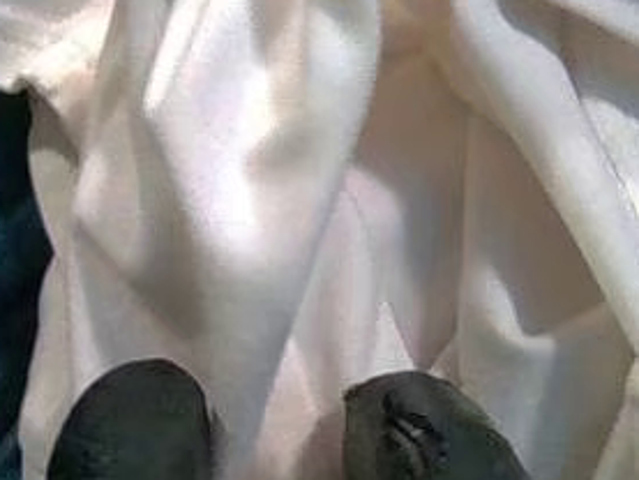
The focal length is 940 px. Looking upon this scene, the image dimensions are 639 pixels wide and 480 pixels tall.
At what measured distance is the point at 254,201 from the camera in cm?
9.9

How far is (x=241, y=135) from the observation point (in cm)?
10.2

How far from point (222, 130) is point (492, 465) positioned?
4.5 cm

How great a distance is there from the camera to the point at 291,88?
10.2 centimetres

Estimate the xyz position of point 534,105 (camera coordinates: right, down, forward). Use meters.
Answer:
(0.024, -0.015, 0.111)

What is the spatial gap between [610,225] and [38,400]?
0.078 m

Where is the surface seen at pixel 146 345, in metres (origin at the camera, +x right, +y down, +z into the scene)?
(-0.020, 0.012, 0.105)

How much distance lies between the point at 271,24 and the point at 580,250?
44 millimetres

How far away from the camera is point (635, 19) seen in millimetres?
117

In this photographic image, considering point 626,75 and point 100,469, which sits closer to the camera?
point 100,469

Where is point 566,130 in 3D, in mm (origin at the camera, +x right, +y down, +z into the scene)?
(27, -12, 111)

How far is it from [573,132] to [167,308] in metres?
0.050

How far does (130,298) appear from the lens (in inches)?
4.19

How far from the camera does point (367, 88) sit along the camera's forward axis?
10.0 cm

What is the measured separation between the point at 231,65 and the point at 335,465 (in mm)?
45

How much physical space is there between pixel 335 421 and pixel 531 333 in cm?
2.8

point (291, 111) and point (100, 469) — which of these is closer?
point (100, 469)

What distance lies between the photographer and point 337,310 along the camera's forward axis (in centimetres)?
10.6

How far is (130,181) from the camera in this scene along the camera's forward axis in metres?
0.107

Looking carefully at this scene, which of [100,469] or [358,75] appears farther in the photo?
[358,75]

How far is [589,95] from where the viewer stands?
0.118 metres
